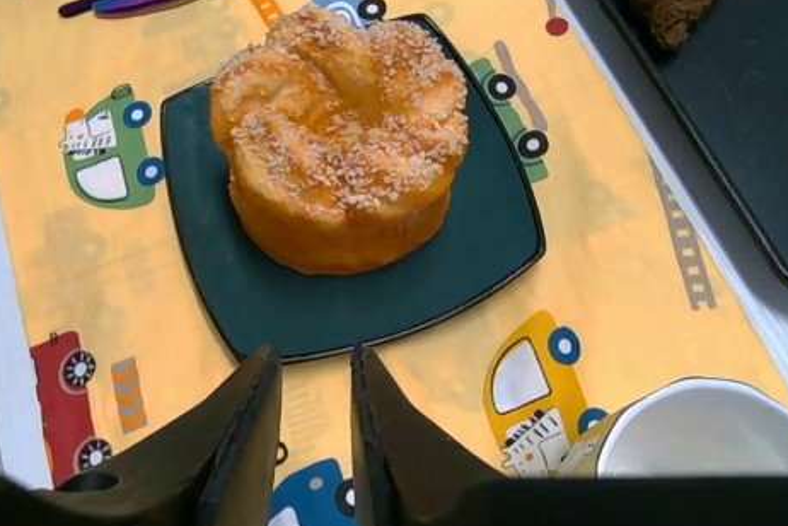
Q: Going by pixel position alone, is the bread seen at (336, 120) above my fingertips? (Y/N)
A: Y
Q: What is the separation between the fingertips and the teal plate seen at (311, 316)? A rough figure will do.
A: 193 mm
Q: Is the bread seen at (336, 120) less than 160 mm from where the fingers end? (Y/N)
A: N
